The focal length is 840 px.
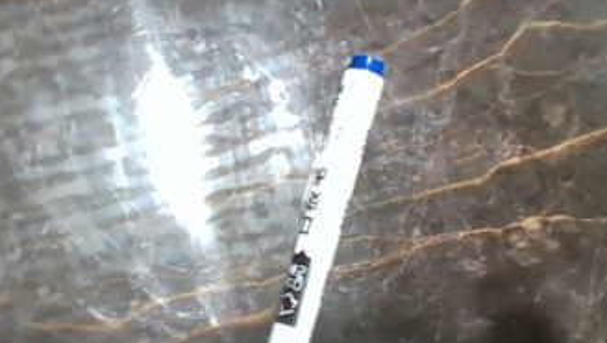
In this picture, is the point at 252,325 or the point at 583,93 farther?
the point at 583,93

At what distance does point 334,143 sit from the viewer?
1.043 ft

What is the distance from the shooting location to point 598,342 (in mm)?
325

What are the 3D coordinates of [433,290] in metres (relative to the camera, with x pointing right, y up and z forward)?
(0.049, -0.045, 0.319)

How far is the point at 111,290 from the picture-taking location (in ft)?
0.996

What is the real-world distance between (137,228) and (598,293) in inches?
6.92

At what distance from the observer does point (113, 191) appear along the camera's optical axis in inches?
12.08

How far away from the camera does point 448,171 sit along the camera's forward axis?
32.4 cm

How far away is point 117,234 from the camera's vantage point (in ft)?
1.003

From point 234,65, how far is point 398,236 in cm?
8.9

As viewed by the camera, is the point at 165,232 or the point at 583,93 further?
the point at 583,93

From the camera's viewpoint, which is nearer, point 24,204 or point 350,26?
point 24,204

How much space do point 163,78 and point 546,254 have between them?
0.159 metres

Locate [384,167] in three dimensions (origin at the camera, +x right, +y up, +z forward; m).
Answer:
(0.030, 0.001, 0.321)

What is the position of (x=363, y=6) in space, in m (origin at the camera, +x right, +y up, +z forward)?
(0.022, 0.062, 0.325)

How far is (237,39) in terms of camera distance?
0.318m

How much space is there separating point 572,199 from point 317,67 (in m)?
0.109

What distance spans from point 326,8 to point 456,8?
0.049 meters

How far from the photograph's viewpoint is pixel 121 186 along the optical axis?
30.8 cm

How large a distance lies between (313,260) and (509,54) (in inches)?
4.31

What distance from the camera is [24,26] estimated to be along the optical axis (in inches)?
12.13
